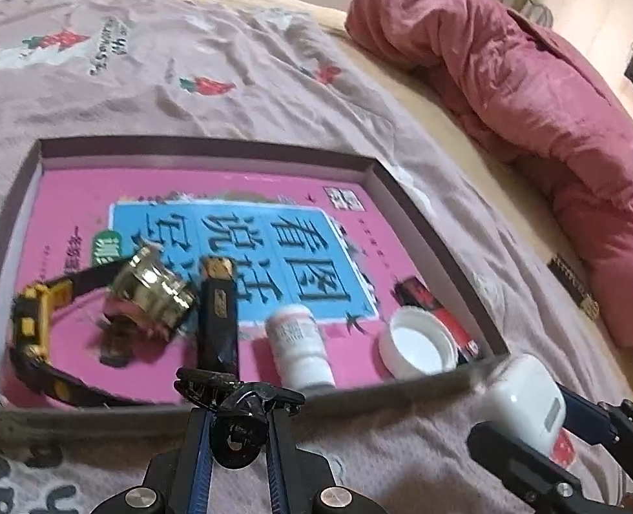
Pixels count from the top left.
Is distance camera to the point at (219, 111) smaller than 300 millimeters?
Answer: no
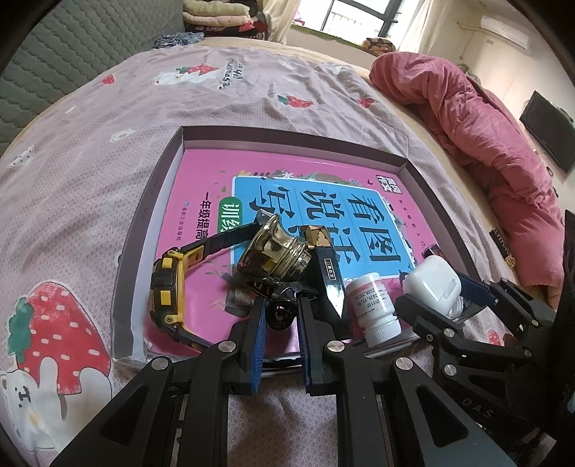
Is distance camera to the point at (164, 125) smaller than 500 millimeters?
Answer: yes
